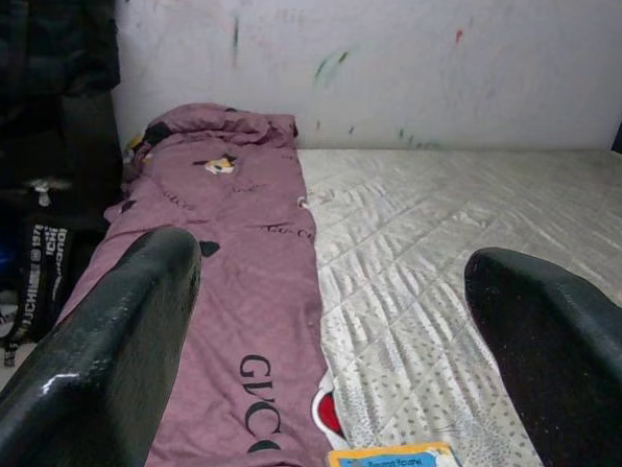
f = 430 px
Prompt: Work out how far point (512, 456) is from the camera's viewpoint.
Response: Approximately 50.9 centimeters.

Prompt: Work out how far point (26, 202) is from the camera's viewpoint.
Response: Approximately 109.0 centimeters.

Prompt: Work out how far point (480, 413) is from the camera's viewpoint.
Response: Approximately 56.0 centimeters.

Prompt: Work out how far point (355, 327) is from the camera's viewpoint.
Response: Approximately 69.1 centimeters.

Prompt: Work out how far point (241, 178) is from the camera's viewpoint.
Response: Approximately 114.3 centimeters.

